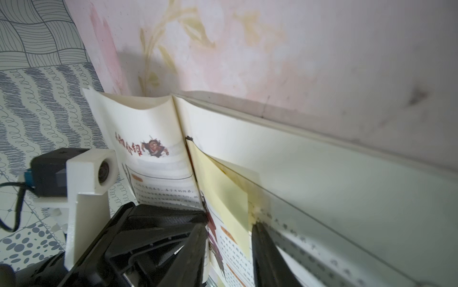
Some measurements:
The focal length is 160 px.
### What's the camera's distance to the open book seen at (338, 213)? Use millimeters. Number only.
63

